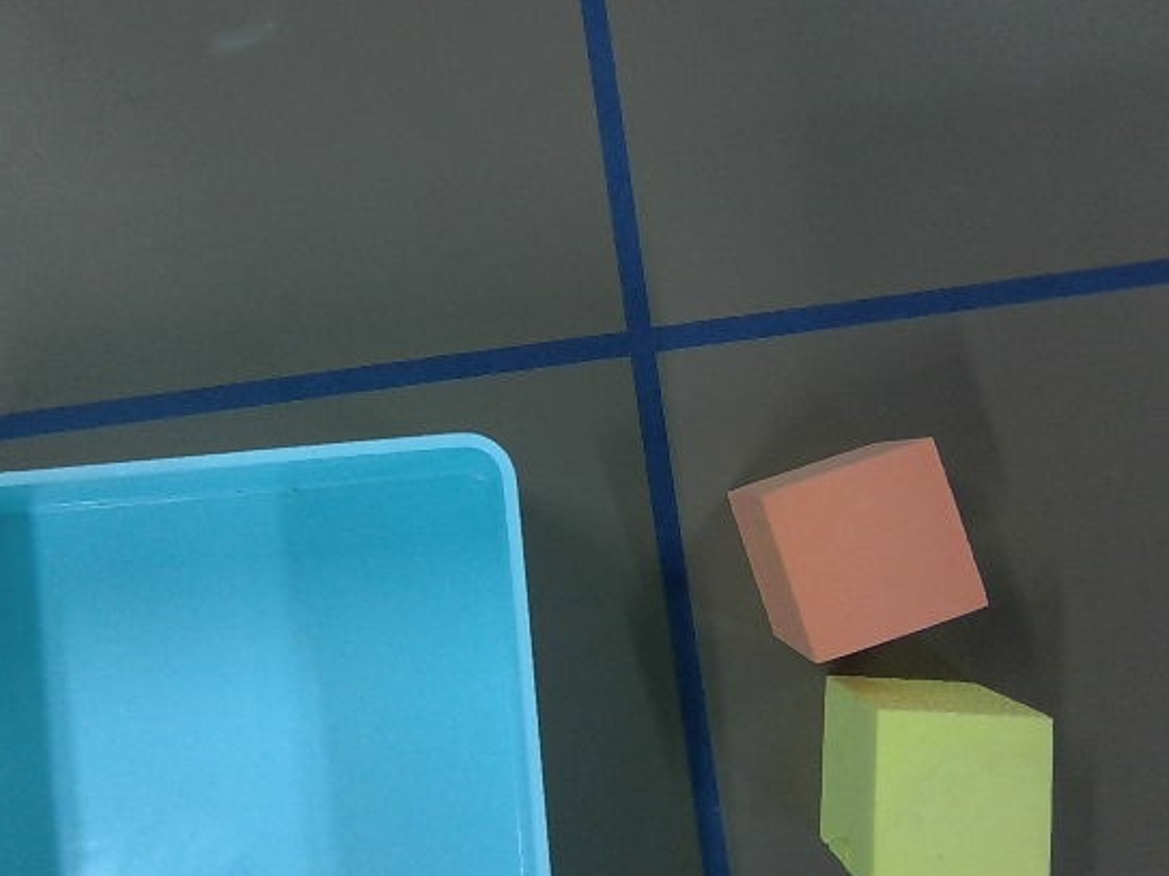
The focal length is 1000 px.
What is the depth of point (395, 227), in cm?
40.1
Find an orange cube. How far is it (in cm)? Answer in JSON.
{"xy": [857, 545], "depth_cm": 34.0}
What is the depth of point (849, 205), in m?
0.40
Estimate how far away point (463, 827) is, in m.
0.39
